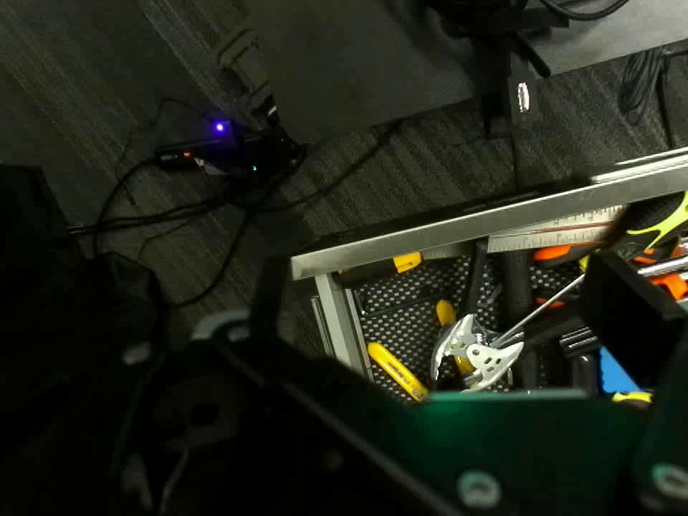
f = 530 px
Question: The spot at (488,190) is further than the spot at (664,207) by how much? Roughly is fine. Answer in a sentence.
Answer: Behind the spot at (664,207), at a greater camera distance, sits the spot at (488,190), by 73 cm.

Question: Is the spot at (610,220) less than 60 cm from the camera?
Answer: Yes

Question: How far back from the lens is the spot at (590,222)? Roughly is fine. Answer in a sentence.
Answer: The distance from the camera to the spot at (590,222) is 43 cm.

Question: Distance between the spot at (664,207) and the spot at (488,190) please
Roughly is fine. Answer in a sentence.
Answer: distance from the spot at (664,207) to the spot at (488,190) is roughly 74 cm

